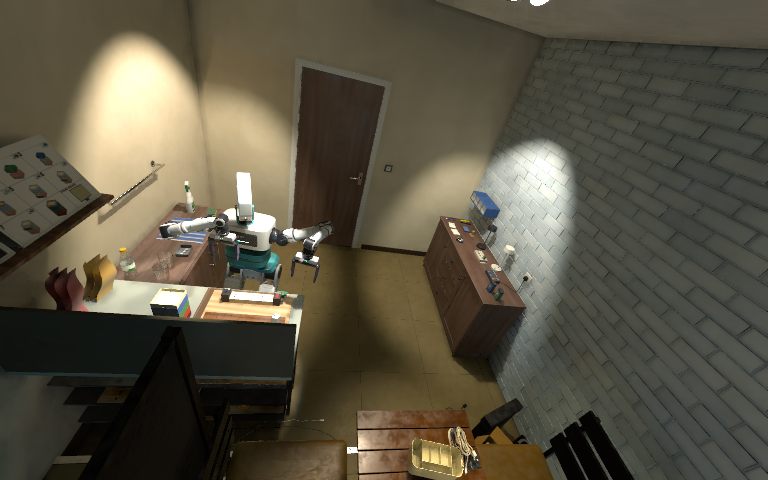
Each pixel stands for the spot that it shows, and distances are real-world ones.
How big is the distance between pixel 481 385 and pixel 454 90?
2863mm

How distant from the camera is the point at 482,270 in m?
2.776

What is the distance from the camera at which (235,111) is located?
109.79 inches

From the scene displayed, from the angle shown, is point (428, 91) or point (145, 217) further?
point (428, 91)

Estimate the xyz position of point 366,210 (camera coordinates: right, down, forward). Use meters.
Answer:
(-0.218, -0.368, 3.594)

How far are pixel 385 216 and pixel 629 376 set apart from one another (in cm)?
268.3

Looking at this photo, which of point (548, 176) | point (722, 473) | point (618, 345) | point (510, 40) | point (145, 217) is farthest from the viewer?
point (510, 40)

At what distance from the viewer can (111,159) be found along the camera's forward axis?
1.716 m

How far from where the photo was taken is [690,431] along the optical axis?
1.361m

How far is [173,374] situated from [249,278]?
4.669ft

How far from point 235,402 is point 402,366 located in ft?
4.659

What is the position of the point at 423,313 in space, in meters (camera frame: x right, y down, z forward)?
(0.445, 0.827, 3.240)

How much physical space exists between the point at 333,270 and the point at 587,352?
252.9 centimetres

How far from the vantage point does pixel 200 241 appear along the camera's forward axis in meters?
2.211

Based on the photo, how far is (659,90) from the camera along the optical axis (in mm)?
1681

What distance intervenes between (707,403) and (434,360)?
181.5 centimetres

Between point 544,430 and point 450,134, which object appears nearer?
point 544,430

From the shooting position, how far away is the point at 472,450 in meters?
1.396

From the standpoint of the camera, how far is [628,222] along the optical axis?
175.9 cm

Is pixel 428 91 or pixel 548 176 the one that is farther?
pixel 428 91

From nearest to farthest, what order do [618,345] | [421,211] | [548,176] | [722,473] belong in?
[722,473] < [618,345] < [548,176] < [421,211]

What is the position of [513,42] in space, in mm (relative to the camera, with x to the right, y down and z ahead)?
(1208, -1843, 2686)

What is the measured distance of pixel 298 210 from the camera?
350.3 centimetres
